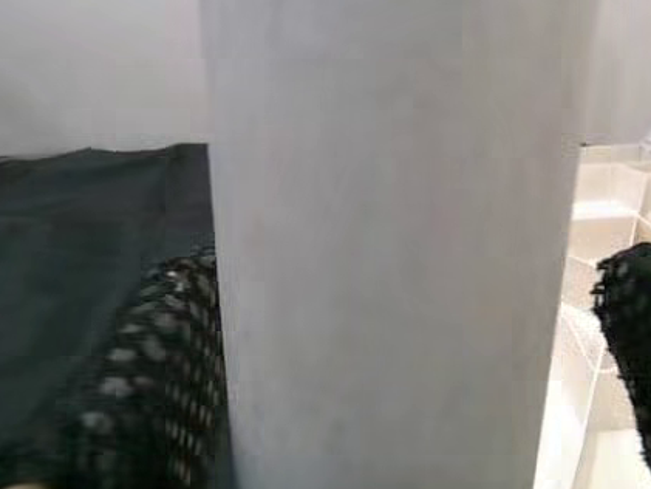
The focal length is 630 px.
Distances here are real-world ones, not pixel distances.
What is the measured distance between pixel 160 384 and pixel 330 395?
0.019m

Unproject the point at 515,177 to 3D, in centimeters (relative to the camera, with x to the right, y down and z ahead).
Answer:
(1.9, -0.7, 6.1)

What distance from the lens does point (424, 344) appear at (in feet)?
0.207

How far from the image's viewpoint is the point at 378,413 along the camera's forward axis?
0.214 ft

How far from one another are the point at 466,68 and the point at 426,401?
3.4cm

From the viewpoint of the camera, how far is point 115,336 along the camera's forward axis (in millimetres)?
73

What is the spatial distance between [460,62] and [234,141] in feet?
0.077

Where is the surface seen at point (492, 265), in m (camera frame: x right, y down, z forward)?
(0.017, 0.002, 0.063)

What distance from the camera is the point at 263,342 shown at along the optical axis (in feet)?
0.220

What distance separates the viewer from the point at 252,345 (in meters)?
0.068

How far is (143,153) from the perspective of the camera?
693mm

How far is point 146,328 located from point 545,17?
0.179 ft

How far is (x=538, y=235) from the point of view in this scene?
0.066 m

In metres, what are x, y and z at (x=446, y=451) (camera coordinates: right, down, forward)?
(0.013, 0.022, 0.068)

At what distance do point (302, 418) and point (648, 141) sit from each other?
1.585 feet

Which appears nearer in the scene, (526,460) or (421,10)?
(421,10)

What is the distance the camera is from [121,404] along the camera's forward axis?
65 mm

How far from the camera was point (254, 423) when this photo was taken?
2.83 inches

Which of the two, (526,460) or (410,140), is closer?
(410,140)
